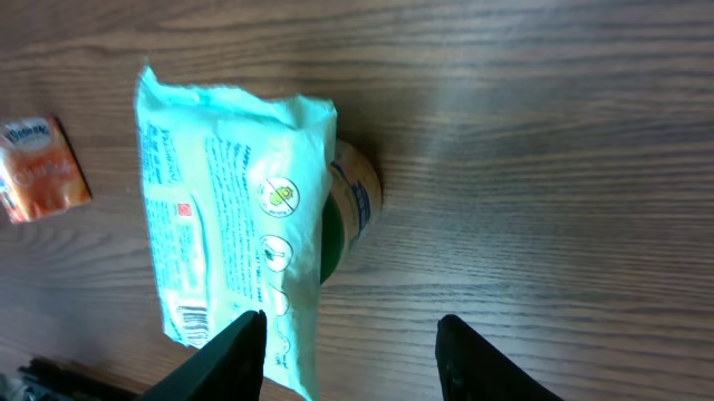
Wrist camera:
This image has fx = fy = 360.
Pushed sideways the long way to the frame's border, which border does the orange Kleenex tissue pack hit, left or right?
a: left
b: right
b: right

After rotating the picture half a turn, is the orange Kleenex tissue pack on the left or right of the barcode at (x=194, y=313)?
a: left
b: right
b: right

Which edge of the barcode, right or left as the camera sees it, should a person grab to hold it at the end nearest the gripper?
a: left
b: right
b: right

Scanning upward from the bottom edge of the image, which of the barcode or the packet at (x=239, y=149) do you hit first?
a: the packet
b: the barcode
b: the barcode

